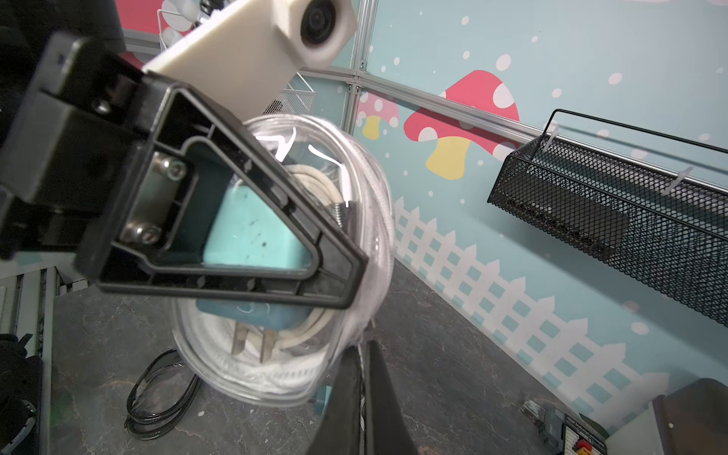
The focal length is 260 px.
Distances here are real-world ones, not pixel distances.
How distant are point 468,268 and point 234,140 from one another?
0.687m

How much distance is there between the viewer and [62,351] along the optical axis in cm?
41.3

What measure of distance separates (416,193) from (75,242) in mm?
713

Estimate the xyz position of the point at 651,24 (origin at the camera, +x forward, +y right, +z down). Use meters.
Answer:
(0.373, 0.434, -0.269)

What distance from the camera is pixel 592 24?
0.417m

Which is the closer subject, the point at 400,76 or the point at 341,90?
the point at 400,76

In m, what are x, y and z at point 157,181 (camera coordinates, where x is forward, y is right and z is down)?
(0.077, -0.061, -0.011)

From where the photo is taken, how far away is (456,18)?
565 mm

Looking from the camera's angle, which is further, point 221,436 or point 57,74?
point 221,436

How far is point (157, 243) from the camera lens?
8.1 cm

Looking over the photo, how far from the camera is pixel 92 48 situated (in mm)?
75

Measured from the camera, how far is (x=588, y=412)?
53.0 centimetres

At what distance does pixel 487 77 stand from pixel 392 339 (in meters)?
0.566

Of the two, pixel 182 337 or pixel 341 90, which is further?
pixel 341 90

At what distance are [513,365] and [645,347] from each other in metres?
0.220

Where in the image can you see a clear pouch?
(276, 370)

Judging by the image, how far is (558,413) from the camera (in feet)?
1.565

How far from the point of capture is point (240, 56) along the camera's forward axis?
0.356 ft
